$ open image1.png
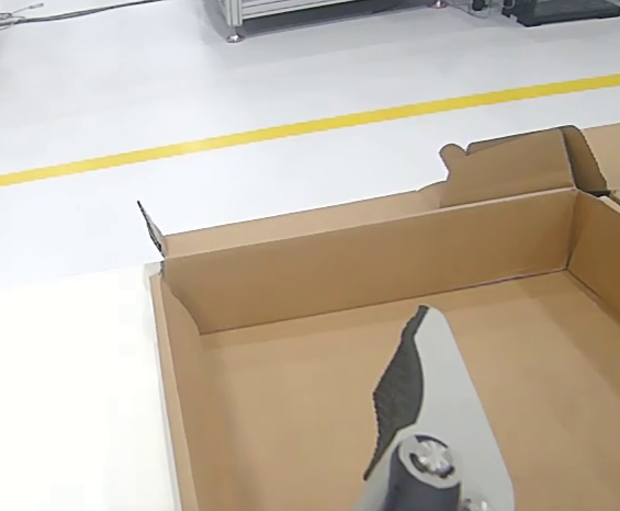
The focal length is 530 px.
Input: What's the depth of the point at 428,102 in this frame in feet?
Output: 7.8ft
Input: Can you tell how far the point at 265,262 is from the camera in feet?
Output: 1.3ft
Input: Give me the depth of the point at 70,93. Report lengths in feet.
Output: 8.3ft
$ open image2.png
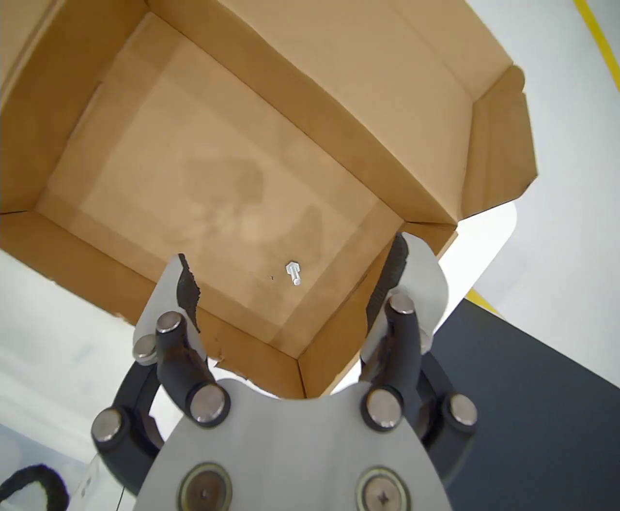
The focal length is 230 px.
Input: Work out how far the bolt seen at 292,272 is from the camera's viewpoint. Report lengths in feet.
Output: 0.8ft
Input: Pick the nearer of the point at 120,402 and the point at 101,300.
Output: The point at 120,402
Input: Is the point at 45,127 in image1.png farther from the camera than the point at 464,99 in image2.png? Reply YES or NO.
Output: YES
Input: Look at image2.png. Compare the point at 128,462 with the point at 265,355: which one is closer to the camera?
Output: The point at 128,462
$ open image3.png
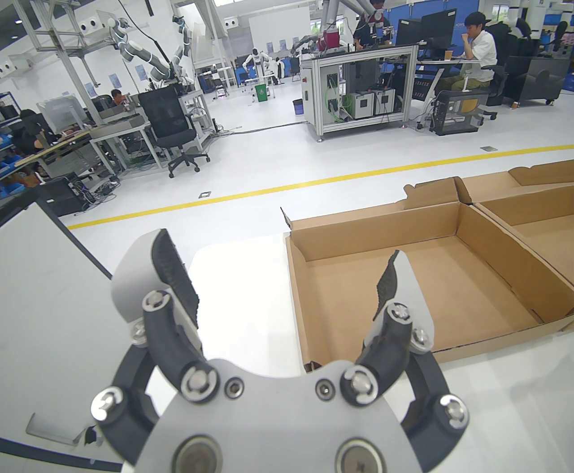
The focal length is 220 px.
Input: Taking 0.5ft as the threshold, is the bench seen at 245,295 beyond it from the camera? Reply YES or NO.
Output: YES
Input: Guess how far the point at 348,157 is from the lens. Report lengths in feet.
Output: 7.8ft
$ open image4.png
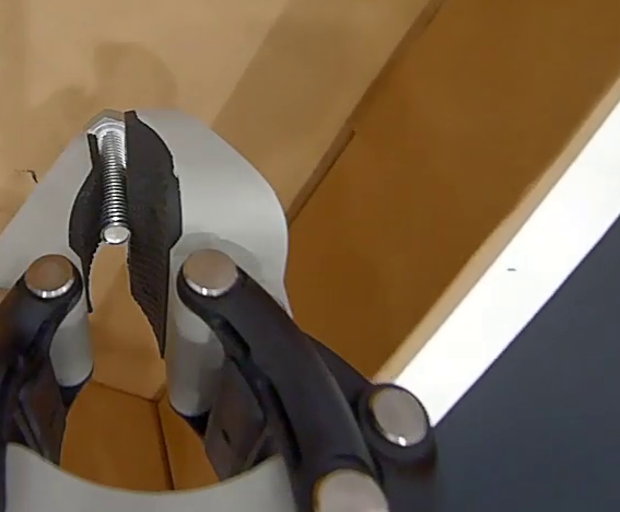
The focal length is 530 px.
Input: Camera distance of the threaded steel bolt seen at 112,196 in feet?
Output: 0.4ft
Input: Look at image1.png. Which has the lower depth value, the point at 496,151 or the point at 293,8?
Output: The point at 496,151
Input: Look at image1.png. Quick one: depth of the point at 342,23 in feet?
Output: 10.1ft
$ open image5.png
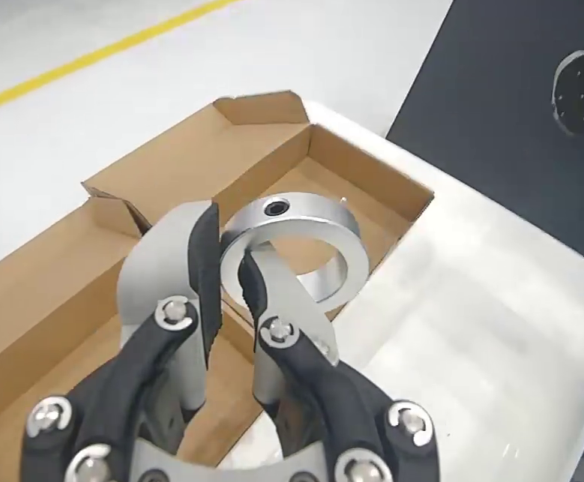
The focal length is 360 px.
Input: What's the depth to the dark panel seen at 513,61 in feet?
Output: 3.3ft
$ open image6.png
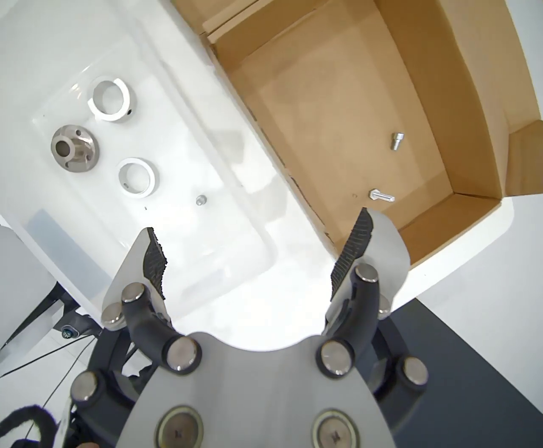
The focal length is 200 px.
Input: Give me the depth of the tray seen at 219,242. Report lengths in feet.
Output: 0.9ft
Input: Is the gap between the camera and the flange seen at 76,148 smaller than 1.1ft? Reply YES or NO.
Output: YES
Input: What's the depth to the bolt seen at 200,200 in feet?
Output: 0.9ft
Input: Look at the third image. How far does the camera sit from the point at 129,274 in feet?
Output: 0.3ft
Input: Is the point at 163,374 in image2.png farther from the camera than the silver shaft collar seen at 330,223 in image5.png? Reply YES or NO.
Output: NO
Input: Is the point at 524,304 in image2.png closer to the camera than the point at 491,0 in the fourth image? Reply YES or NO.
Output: NO
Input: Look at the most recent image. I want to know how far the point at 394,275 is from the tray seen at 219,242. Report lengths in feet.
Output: 0.8ft
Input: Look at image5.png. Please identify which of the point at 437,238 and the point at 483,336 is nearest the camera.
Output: The point at 483,336
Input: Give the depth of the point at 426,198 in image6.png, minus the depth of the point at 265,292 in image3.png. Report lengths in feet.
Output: -0.3ft
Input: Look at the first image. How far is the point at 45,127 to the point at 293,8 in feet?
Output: 5.1ft
